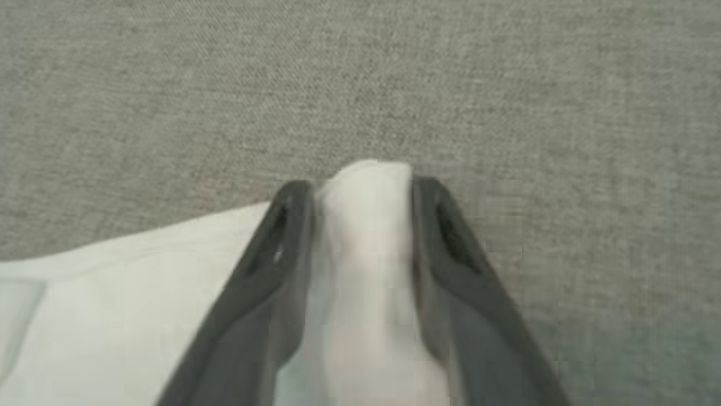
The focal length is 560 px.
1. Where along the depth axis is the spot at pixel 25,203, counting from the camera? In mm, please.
119 millimetres
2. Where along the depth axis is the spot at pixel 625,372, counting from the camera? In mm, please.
85 millimetres
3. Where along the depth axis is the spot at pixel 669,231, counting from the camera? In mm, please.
90 millimetres
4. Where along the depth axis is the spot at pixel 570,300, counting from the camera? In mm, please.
90 millimetres
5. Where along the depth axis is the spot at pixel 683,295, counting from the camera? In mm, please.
87 millimetres
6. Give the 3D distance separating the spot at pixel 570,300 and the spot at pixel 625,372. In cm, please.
1.2 centimetres
